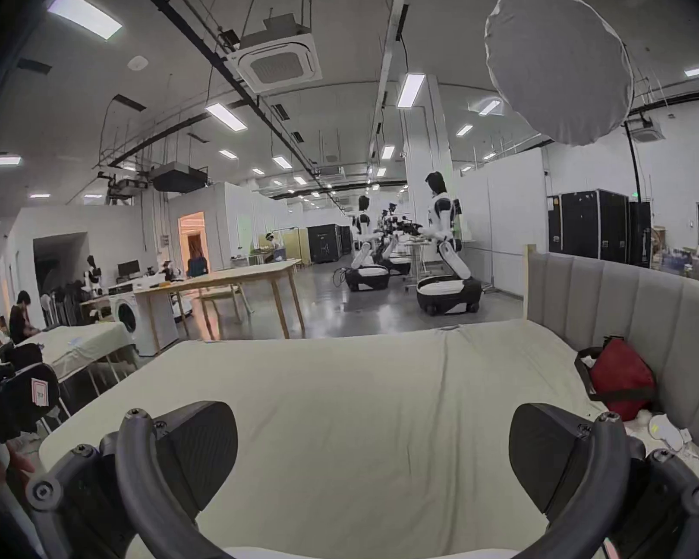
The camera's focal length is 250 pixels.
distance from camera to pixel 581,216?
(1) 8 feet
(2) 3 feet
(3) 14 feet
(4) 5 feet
1
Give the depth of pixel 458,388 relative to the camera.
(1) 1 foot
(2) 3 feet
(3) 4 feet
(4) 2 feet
4
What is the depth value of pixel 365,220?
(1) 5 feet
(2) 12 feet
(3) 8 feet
2
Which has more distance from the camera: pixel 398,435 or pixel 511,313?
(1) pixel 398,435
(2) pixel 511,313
2
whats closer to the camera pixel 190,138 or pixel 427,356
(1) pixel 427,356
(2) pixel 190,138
1
